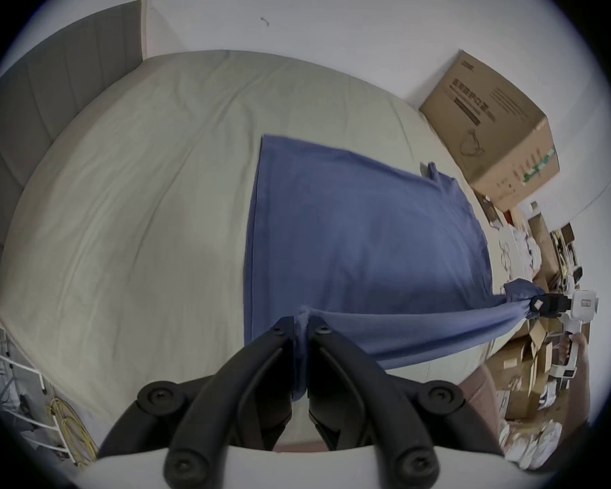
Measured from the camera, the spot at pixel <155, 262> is 19 cm away.
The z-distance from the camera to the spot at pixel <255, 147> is 31 cm.
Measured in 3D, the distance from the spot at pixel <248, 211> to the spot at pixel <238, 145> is 14 cm.
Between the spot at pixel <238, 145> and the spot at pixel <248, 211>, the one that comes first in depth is the spot at pixel <248, 211>.
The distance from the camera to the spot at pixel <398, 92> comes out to 76 cm.
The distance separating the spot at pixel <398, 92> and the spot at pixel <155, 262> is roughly 124 cm.
